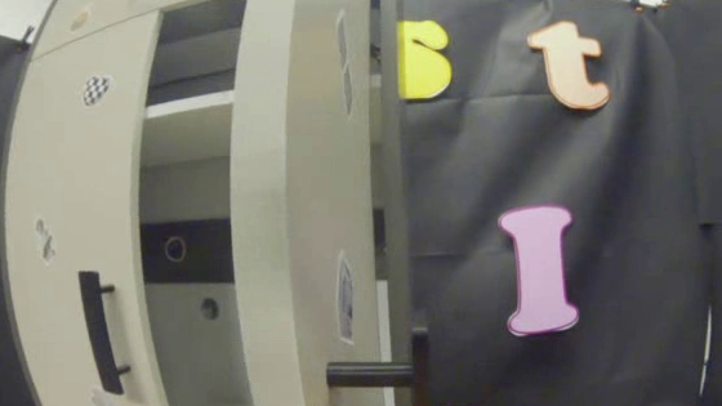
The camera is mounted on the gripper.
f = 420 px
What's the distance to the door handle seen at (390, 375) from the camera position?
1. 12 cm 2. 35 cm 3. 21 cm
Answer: 1.
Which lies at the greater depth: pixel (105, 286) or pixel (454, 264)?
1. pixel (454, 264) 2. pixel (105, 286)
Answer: 1.
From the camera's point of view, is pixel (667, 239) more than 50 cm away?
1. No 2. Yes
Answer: 2.
